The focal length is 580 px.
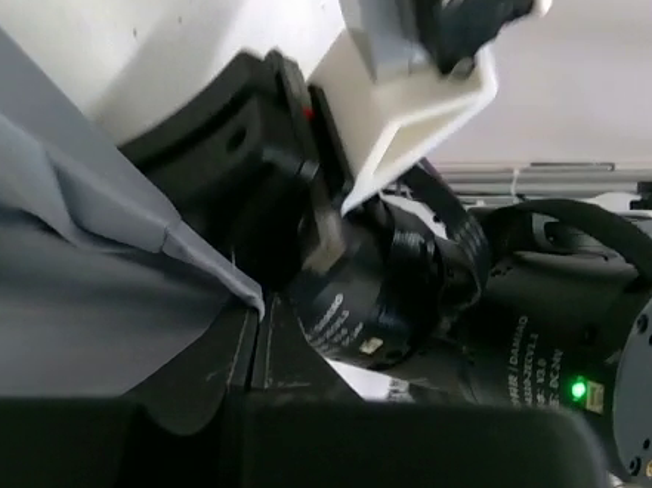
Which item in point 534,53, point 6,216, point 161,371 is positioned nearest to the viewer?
point 161,371

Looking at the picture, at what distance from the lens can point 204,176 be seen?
0.15 m

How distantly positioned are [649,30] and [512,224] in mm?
463

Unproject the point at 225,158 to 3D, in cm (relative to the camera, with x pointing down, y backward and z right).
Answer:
(-2.2, -14.6, -2.6)

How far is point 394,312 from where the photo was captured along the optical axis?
19.2 centimetres

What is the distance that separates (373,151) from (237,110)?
1.60 inches

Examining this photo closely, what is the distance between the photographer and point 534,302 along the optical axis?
177 mm

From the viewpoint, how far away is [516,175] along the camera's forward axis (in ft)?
2.61

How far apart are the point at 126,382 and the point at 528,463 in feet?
0.51

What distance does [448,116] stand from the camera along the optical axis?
14.7 centimetres

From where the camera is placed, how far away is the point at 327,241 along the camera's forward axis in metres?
0.14

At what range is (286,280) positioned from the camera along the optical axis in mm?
159

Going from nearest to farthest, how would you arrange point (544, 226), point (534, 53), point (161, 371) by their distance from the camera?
point (161, 371) < point (544, 226) < point (534, 53)

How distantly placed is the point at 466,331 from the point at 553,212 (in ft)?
0.23

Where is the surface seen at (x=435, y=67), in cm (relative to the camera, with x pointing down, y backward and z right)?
(-4.4, -14.5, 2.7)

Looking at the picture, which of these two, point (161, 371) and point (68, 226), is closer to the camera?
point (161, 371)

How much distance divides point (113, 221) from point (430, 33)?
9.2 cm

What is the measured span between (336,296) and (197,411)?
0.11m

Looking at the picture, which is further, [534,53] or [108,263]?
[534,53]

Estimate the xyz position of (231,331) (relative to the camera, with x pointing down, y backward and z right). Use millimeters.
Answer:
(17, -109, -18)

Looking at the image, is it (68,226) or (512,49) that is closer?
(68,226)

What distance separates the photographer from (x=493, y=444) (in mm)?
33

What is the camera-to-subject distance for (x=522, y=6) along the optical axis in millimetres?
130
